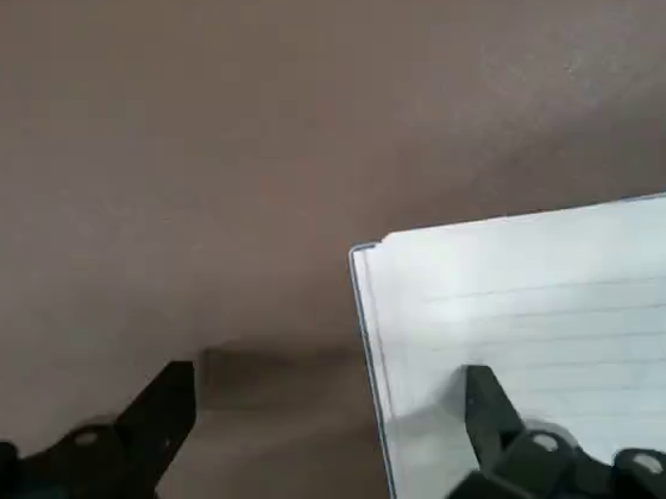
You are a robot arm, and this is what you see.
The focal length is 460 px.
<question>sideways + vertical offset from gripper axis to the notebook located at [596, 309]
[cm]</question>
<answer>8.1 right, 2.6 up</answer>
<question>please estimate depth for the notebook located at [596, 309]
[cm] Just the number.</question>
<answer>13.9</answer>
